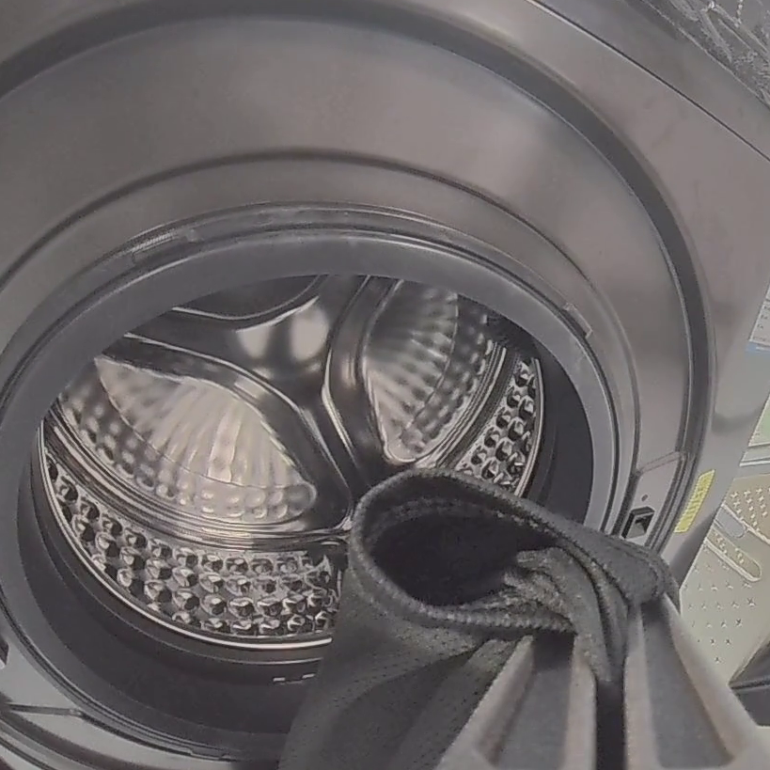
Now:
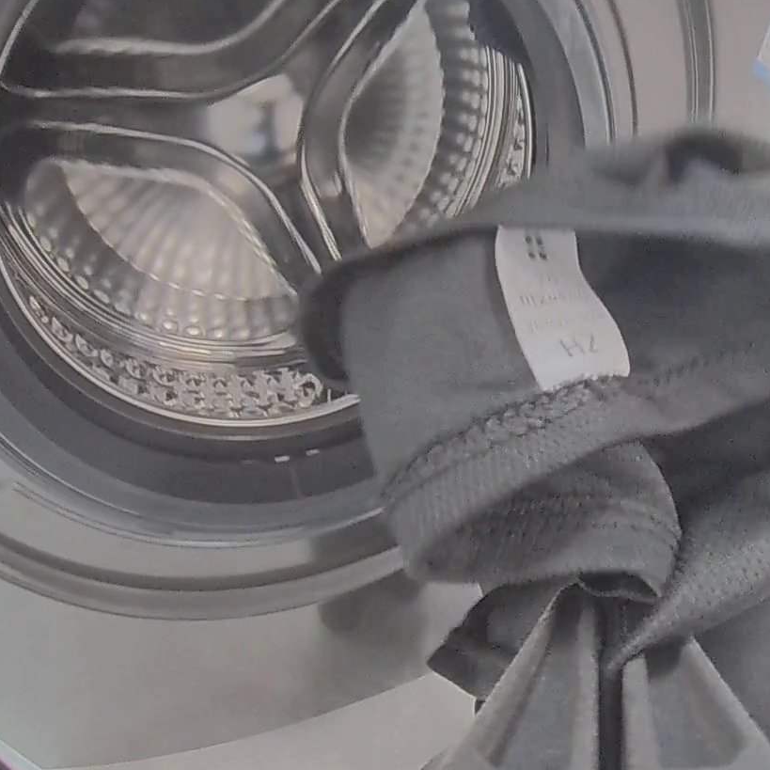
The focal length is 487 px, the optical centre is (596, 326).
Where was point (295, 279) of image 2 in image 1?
[311, 475]
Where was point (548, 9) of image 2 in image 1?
[561, 360]
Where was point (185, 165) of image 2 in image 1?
[216, 376]
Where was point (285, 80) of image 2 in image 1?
[313, 302]
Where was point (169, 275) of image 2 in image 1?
[199, 463]
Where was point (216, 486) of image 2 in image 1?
[259, 709]
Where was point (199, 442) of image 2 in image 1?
[239, 662]
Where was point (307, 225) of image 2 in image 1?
[328, 427]
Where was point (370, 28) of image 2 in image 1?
hidden
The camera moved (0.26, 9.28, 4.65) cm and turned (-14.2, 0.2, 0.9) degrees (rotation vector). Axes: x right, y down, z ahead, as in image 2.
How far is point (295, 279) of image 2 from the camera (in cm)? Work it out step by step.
Same point in image 1: (311, 475)
Lens distortion: too large to triangulate
Depth ≈ 45.9 cm
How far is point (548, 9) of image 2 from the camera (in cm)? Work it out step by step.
Same point in image 1: (561, 360)
Lens distortion: too large to triangulate
Depth ≈ 18.3 cm
